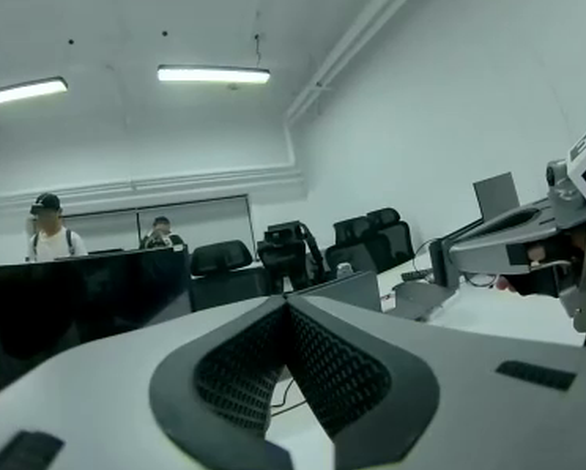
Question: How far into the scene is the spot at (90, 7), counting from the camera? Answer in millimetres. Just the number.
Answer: 1121

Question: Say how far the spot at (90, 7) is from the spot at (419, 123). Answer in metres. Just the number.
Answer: 3.44

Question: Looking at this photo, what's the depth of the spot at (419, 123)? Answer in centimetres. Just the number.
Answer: 192

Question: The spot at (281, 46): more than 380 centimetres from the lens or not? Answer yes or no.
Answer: No

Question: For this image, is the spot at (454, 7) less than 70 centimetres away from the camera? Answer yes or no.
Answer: No

